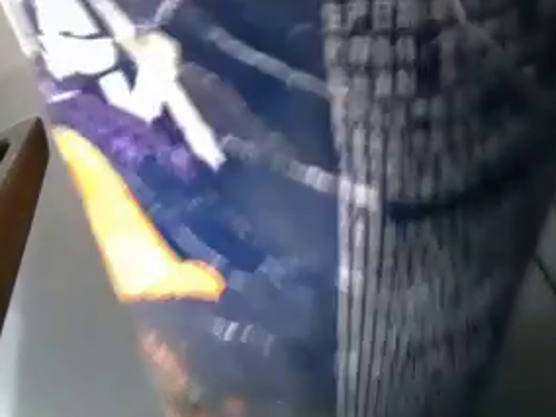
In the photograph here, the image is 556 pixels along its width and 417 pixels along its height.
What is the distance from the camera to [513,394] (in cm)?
17.4

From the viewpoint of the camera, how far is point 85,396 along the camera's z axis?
19.4 centimetres

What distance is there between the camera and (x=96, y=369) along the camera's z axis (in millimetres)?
198

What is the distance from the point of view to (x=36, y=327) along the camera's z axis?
0.687ft

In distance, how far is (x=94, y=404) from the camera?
193 mm

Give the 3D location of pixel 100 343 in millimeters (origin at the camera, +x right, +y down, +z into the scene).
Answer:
(-56, 42, 203)

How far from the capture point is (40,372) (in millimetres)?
200

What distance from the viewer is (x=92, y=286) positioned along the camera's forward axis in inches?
8.36

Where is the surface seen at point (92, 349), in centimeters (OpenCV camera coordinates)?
(-5.8, 4.4, 20.2)

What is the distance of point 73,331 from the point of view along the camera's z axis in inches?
8.10

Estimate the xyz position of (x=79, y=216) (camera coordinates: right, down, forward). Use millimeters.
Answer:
(-72, 3, 230)

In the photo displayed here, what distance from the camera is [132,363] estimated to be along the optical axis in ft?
0.647
